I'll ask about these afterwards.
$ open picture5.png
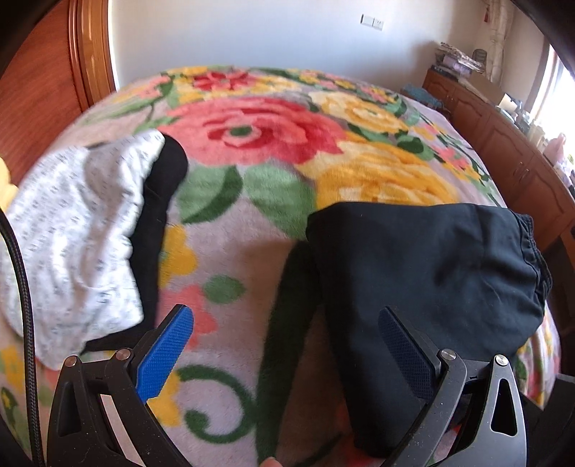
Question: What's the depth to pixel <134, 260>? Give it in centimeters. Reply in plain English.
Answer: In camera coordinates, pixel <134, 260> has a depth of 21.3 centimeters.

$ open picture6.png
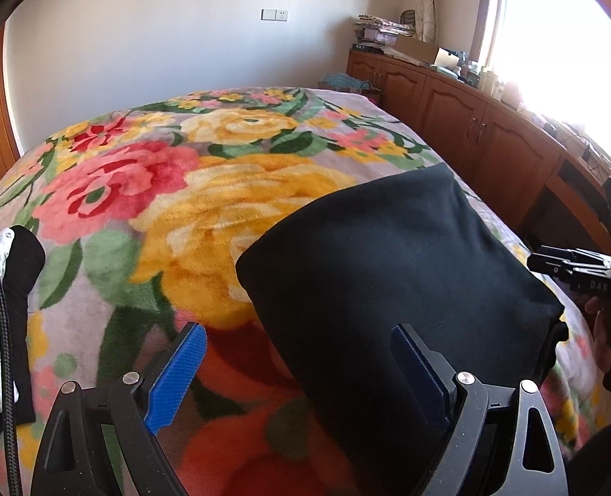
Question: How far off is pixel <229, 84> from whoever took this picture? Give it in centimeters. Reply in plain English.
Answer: The camera sees pixel <229, 84> at a depth of 130.5 centimeters.

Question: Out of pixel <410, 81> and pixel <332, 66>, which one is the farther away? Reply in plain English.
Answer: Between pixel <332, 66> and pixel <410, 81>, the one that lies farther from the camera is pixel <332, 66>.

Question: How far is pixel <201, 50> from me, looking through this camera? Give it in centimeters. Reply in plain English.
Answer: In camera coordinates, pixel <201, 50> has a depth of 107.5 centimeters.

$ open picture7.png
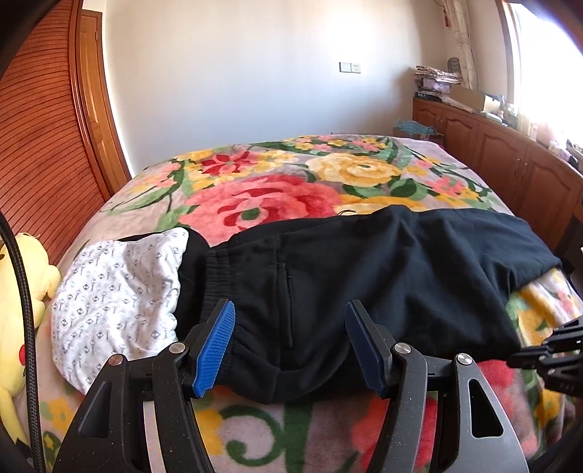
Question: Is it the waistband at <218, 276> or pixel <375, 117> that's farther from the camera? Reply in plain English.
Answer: Of the waistband at <218, 276> and pixel <375, 117>, the one farther from the camera is pixel <375, 117>.

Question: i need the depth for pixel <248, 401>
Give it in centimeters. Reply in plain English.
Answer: In this image, the depth of pixel <248, 401> is roughly 19.9 centimeters.

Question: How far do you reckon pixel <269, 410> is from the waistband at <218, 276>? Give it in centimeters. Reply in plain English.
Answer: A string stretched from pixel <269, 410> to the waistband at <218, 276> would measure 16.6 centimeters.

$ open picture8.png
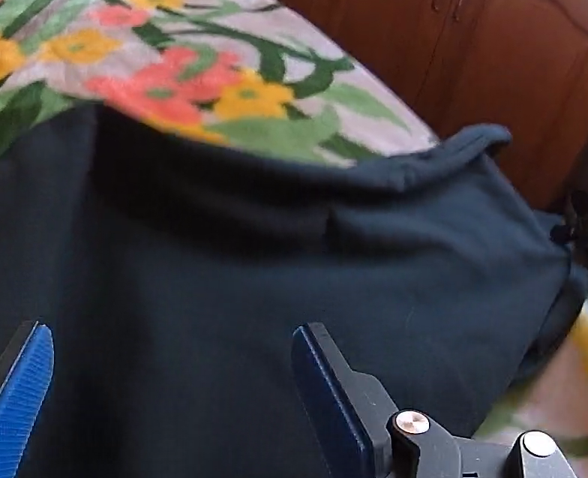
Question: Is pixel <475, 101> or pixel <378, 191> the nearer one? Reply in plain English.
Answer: Of the two, pixel <475, 101> and pixel <378, 191>, the one nearest the camera is pixel <378, 191>.

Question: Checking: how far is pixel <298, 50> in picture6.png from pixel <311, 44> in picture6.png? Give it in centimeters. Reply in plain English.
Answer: A string stretched from pixel <298, 50> in picture6.png to pixel <311, 44> in picture6.png would measure 10.2 centimeters.

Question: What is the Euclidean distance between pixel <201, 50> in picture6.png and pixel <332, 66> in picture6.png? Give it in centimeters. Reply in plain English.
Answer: The distance separating pixel <201, 50> in picture6.png and pixel <332, 66> in picture6.png is roughly 89.7 centimeters.

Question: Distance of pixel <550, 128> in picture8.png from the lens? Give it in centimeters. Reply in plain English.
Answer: Measured from the camera, pixel <550, 128> in picture8.png is 83.2 centimeters away.

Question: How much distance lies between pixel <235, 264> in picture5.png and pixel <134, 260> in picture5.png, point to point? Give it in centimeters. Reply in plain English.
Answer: The Euclidean distance from pixel <235, 264> in picture5.png to pixel <134, 260> in picture5.png measures 12.4 centimeters.

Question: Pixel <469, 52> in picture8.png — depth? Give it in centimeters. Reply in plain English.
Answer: Along the camera's viewing axis, pixel <469, 52> in picture8.png is 90.5 centimeters out.

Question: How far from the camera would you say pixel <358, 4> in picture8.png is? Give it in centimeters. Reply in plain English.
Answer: Pixel <358, 4> in picture8.png is at a depth of 106.5 centimeters.

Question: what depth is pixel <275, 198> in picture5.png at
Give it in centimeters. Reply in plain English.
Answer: Pixel <275, 198> in picture5.png lies at roughly 32.7 centimeters from the camera.

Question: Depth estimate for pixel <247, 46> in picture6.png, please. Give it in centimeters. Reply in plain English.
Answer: Along the camera's viewing axis, pixel <247, 46> in picture6.png is 116.3 centimeters out.

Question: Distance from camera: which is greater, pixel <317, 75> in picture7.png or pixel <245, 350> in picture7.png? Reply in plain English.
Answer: Checking pixel <317, 75> in picture7.png against pixel <245, 350> in picture7.png, the farther from the camera turns out to be pixel <317, 75> in picture7.png.

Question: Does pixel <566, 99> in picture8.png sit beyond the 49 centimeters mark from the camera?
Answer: yes

